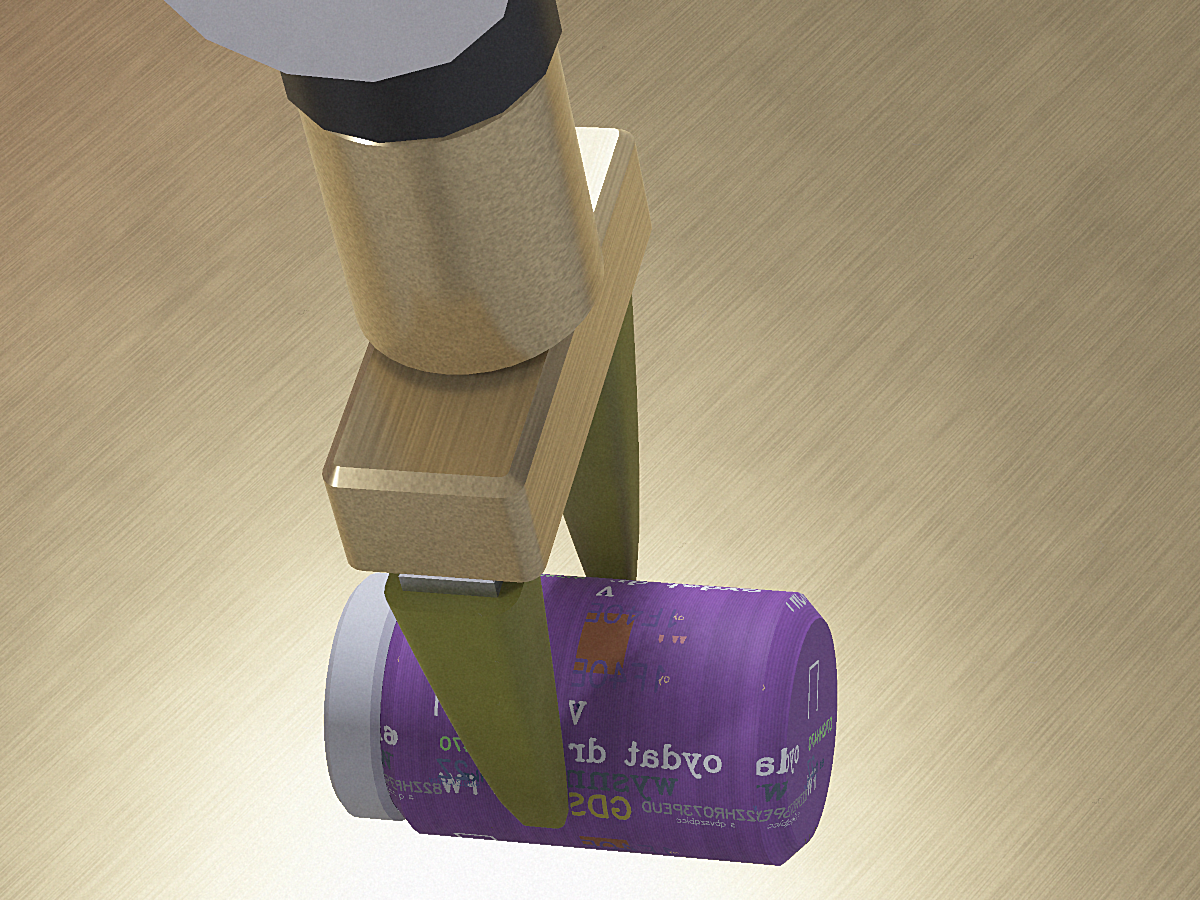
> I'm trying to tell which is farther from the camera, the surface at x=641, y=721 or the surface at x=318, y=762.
The surface at x=318, y=762
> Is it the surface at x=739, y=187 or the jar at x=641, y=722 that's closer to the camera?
The jar at x=641, y=722
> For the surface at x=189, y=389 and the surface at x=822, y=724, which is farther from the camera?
The surface at x=189, y=389
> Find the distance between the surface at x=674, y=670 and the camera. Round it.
Roughly 42 in
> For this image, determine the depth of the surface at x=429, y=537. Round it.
Roughly 38 in
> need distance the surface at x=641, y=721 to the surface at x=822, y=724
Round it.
Roughly 2 in
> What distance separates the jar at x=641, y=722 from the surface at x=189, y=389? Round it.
Roughly 13 in
